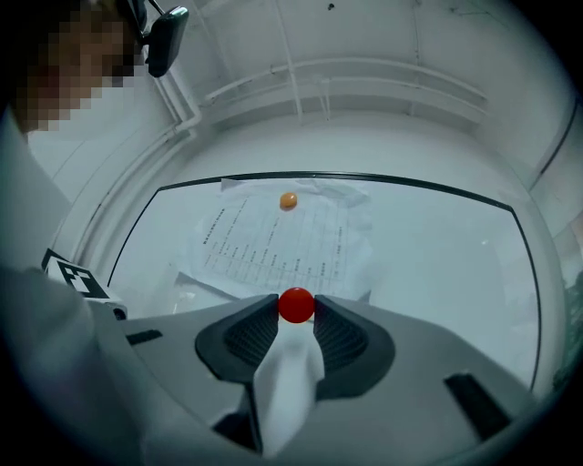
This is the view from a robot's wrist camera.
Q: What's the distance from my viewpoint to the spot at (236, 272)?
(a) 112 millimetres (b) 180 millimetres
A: b
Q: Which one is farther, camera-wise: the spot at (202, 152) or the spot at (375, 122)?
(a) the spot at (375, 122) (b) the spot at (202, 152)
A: b
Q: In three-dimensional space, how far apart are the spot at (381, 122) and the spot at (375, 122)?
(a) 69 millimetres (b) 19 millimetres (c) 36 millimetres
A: a
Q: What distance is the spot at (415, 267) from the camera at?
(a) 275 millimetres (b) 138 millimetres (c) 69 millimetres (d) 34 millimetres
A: b
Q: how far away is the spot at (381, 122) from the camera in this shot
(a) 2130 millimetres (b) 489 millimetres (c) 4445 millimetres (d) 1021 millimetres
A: d
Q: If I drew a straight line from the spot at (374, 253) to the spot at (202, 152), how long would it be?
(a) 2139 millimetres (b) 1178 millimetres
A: a
